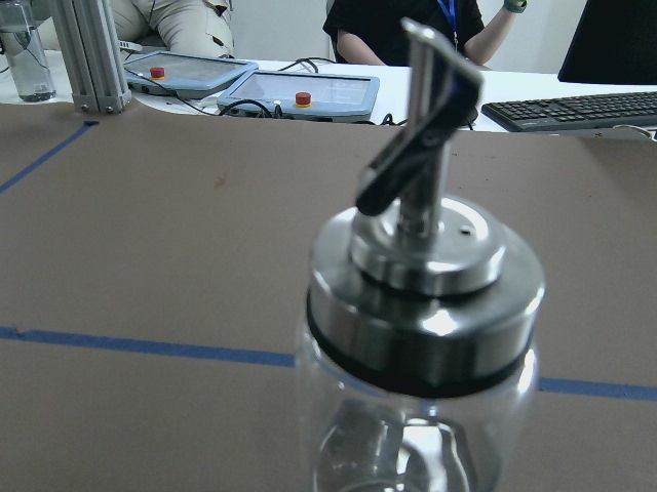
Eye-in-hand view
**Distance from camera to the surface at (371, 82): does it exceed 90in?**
no

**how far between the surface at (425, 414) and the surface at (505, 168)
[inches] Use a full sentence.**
The 3D distance between the surface at (425, 414) and the surface at (505, 168) comes to 18.3in.

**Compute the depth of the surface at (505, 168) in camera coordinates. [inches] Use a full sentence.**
Along the camera's viewing axis, the surface at (505, 168) is 20.5in out.

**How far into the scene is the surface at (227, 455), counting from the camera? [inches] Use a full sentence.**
From the viewpoint of this photo, the surface at (227, 455) is 9.5in away.

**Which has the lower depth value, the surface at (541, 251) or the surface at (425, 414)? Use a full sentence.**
The surface at (541, 251) and the surface at (425, 414) differ in depth, and the closer of them is the surface at (425, 414).

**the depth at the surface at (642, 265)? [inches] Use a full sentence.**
In camera coordinates, the surface at (642, 265) has a depth of 15.0in.

